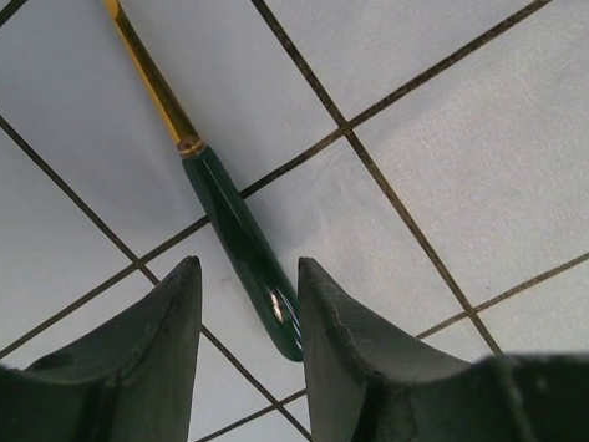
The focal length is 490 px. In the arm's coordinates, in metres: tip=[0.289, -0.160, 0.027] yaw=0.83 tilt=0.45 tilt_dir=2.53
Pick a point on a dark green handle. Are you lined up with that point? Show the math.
Dark green handle: at (255, 264)
Going straight down, the gripper lands at: (248, 267)
Gap right in the picture ≈ 0.003 m
Gap up in the picture ≈ 0.001 m
Picture right, in the arm's axes = (cos(yaw), sin(yaw)) = (cos(0.83), sin(0.83)) = (0.675, 0.738)
Picture up, in the arm's axes = (-sin(yaw), cos(yaw)) = (-0.738, 0.675)
Move = gap right × picture right + gap up × picture up = 0.003 × (0.675, 0.738) + 0.001 × (-0.738, 0.675) = (0.001, 0.003) m
Target = tip + move = (0.289, -0.160) + (0.001, 0.003) = (0.290, -0.157) m
Length of the move = √(0.001² + 0.003²) = 0.003 m
Lined up (within 0.02 m)? 0.003 < 0.02, so yes
